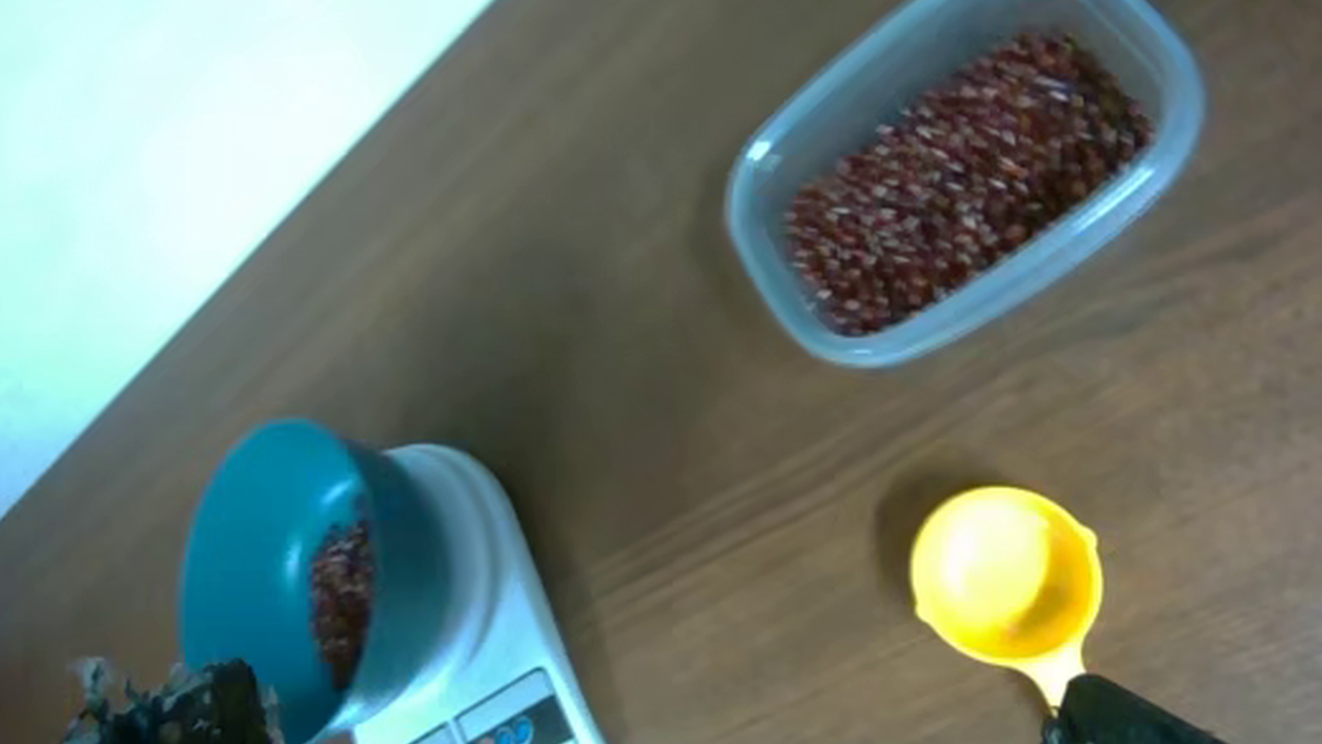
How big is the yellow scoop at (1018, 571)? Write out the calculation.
Real size ≈ 6.5 cm
Opposite edges: (970, 654), (1058, 505)
Size in the image = √((1058 − 970)² + (654 − 505)²) = 173 px
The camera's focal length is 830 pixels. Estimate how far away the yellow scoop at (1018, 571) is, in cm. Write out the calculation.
Distance = focal length × real size / size in the image = 830 × 6.5 / 173 = 31.2 cm
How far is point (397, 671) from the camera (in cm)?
39.5
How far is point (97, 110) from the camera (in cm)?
52.5
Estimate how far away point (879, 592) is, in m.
0.357
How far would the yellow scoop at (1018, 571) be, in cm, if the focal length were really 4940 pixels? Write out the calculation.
Distance = focal length × real size / size in the image = 4940 × 6.5 / 173 = 185.6 cm
